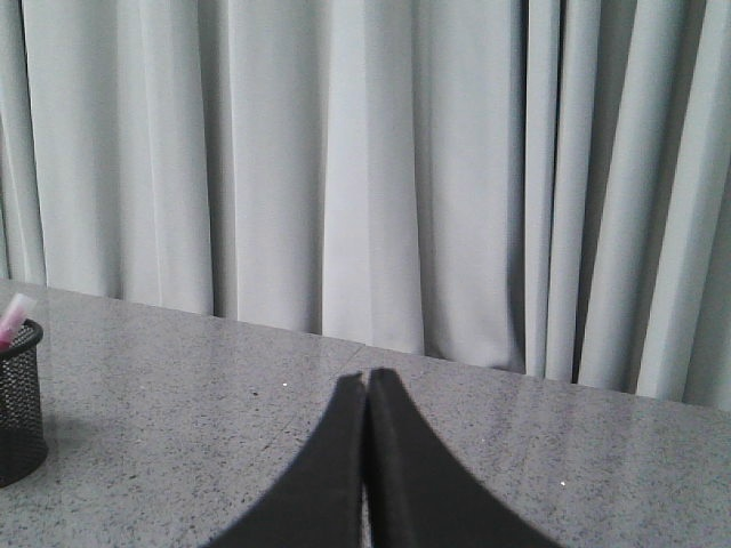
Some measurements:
the point at (624,93) depth (from camera) - 550mm
camera-to-point at (54,314) distance - 700mm
nearest pick (the point at (652,147), the point at (154,180)) - The point at (652,147)
the point at (492,212) → the point at (312,16) length - 303mm
the point at (392,397) camera distance - 98mm
